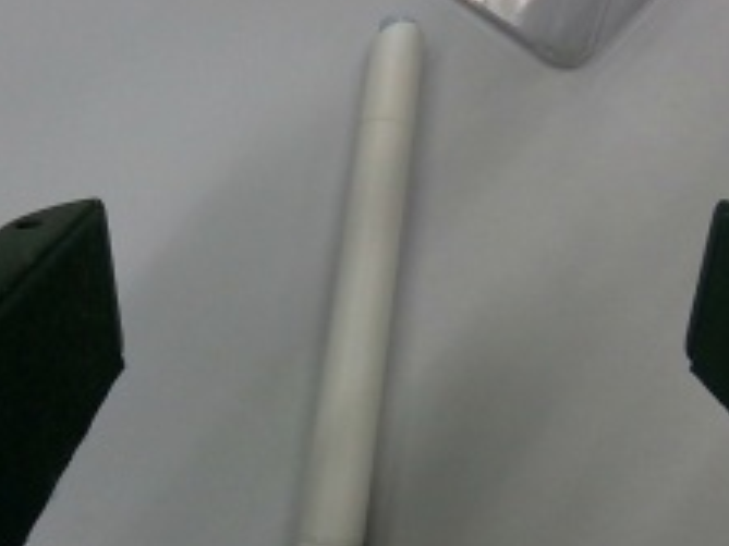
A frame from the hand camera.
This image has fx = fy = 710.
- please estimate depth for the surface at [456, 528]
- Close to 14.8 centimetres.
- Compare the surface at [351, 367] with the surface at [344, 106]: which one is closer to the camera?
- That's the surface at [351, 367].
- How far does the surface at [642, 400] lie from the point of view of this shot?
- Estimated at 15.0 centimetres.
